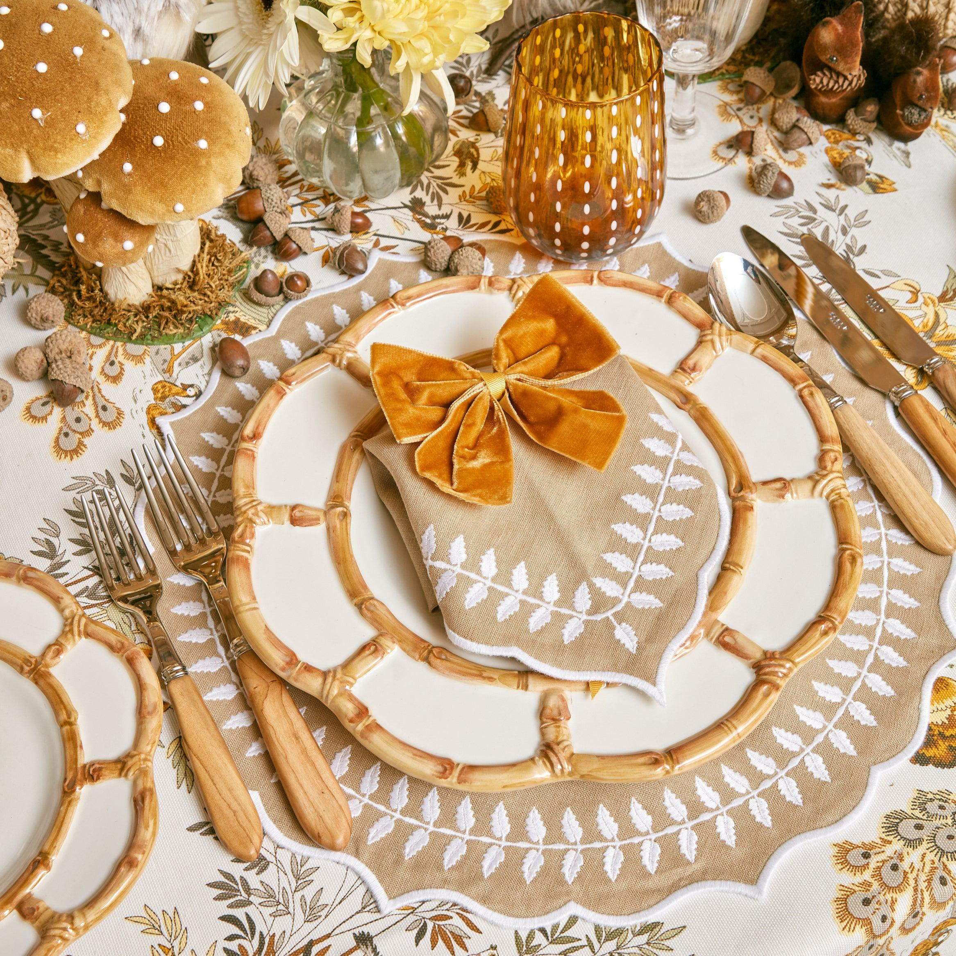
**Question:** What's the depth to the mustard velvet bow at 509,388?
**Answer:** 24.3 inches

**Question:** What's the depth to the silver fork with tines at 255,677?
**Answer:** 23.6 inches

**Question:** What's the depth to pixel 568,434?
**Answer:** 23.6 inches

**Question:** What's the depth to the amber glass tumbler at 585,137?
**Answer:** 27.1 inches

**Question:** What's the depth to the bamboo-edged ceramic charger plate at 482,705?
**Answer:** 22.4 inches

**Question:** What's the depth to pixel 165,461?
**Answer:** 26.0 inches

